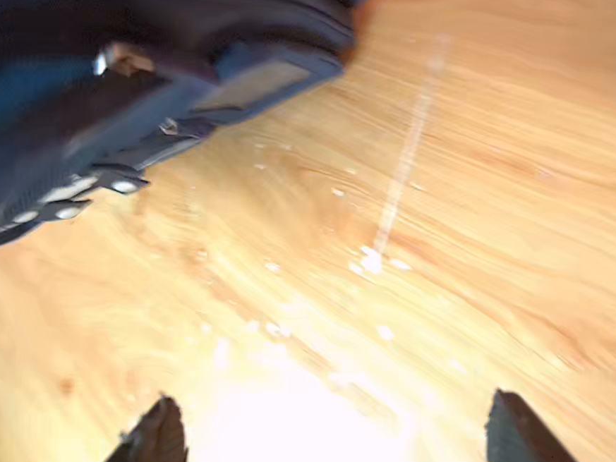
### Is the spot at <447, 384> nearer to the camera than the spot at <164, 324>, or the other way round?
The spot at <447, 384>.

### Range to the spot at <279, 435>?
362 mm.

### How far does the camera sit from the spot at <186, 274>?
428 mm.

### What's the camera depth reading for the spot at <447, 362>?
311 mm.

